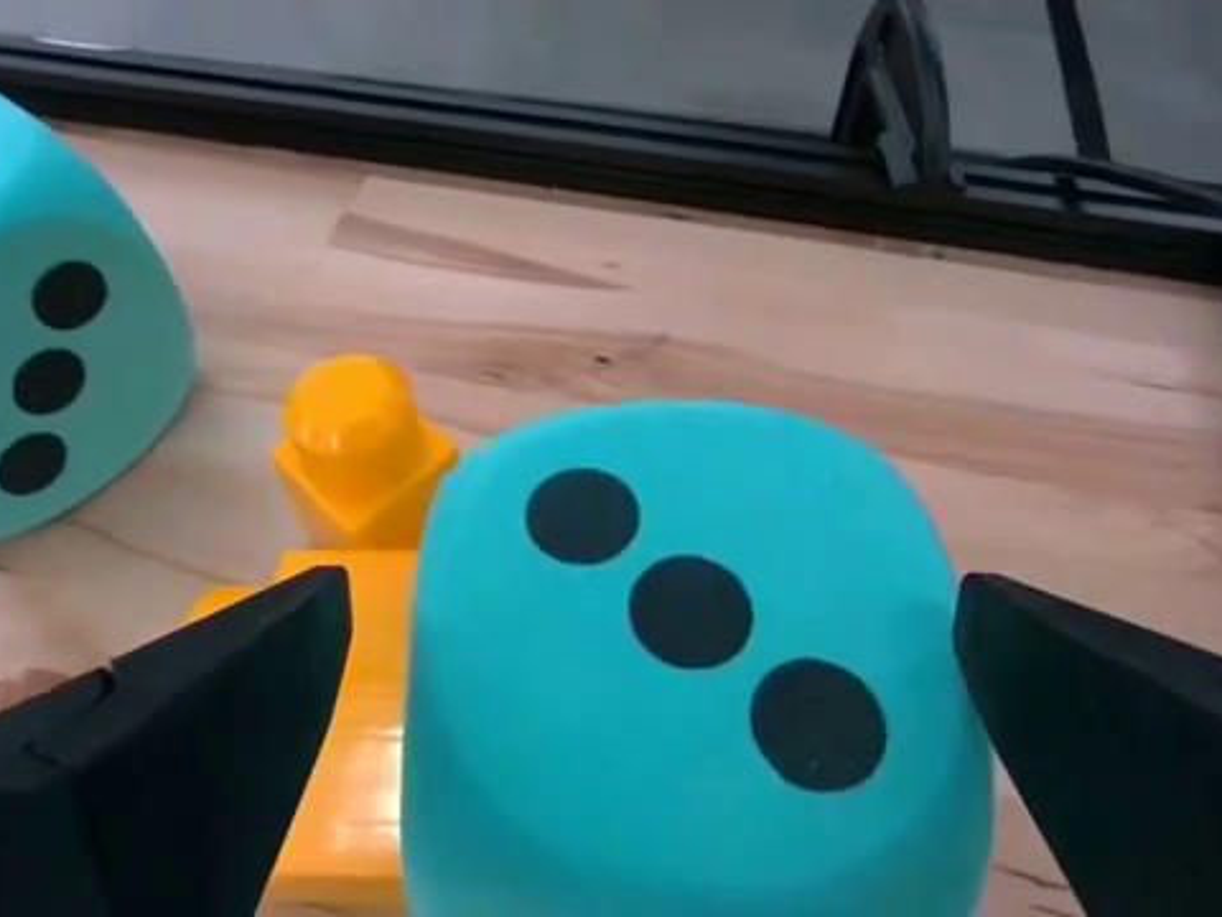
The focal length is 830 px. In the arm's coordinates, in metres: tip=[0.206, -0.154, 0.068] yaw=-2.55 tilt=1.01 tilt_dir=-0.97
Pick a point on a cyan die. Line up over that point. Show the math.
Cyan die: pixel (696, 666)
Where the gripper would land: (659, 608)
Offset right in the image ≈ 0.004 m
Offset up in the image ≈ -0.008 m
Image right, in the arm's axes = (cos(yaw), sin(yaw)) = (cos(-2.55), sin(-2.55)) = (-0.830, -0.558)
Image up, in the arm's axes = (-sin(yaw), cos(yaw)) = (0.558, -0.830)
Move = offset right × image right + offset up × image up = 0.004 × (-0.830, -0.558) + (-0.008) × (0.558, -0.830) = (-0.008, 0.004) m
Goal = tip + move = (0.206, -0.154) + (-0.008, 0.004) = (0.198, -0.150) m
Length of the move = √((-0.008)² + 0.004²) = 0.009 m
Lined up to begin with (within 0.02 m)? 0.009 < 0.02, so yes
